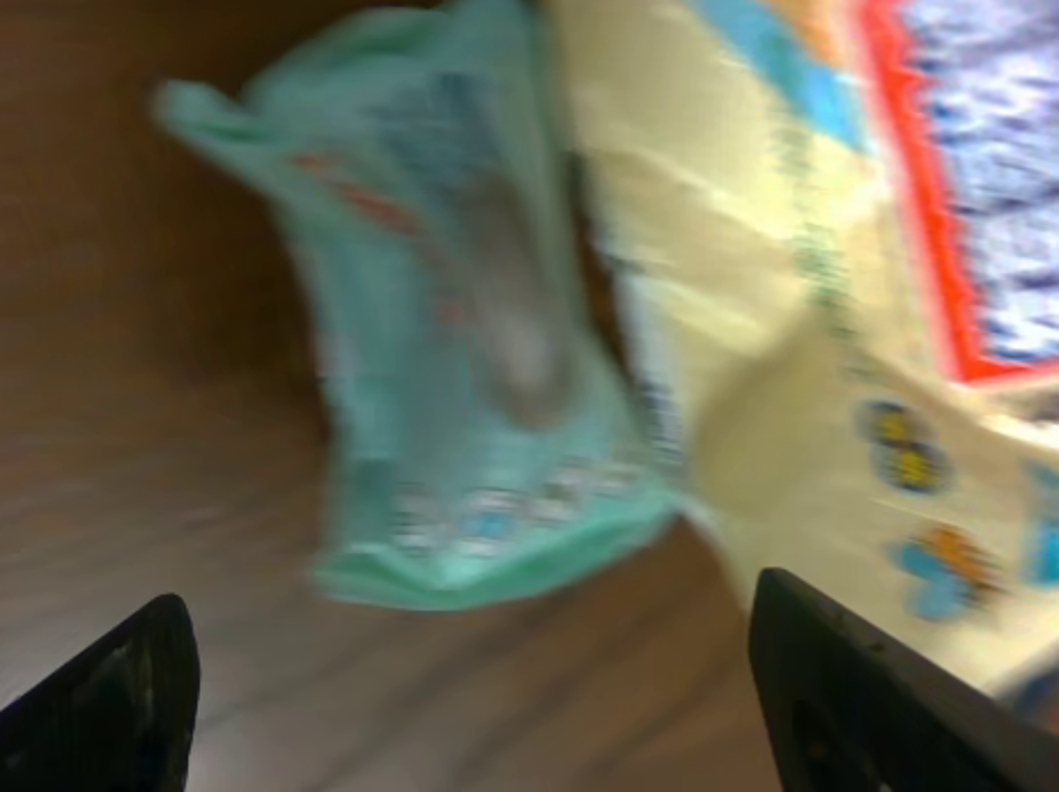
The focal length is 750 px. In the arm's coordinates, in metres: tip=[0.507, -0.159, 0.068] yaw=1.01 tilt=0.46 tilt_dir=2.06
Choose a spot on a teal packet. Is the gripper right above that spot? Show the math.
Teal packet: at (499, 480)
Where the gripper would land: (394, 551)
Gap right in the picture ≈ 0.019 m
Gap up in the picture ≈ 0.014 m
Picture right, in the arm's axes = (cos(yaw), sin(yaw)) = (cos(1.01), sin(1.01)) = (0.532, 0.847)
Picture up, in the arm's axes = (-sin(yaw), cos(yaw)) = (-0.847, 0.532)
Move = gap right · picture right + gap up · picture up = 0.019 · (0.532, 0.847) + 0.014 · (-0.847, 0.532) = (-0.002, 0.024) m
New position = tip + move = (0.507, -0.159) + (-0.002, 0.024) = (0.505, -0.135) m
Length of the move = √((-0.002)² + 0.024²) = 0.024 m
Lined up (within 0.02 m)? 0.024 ≥ 0.02, so no
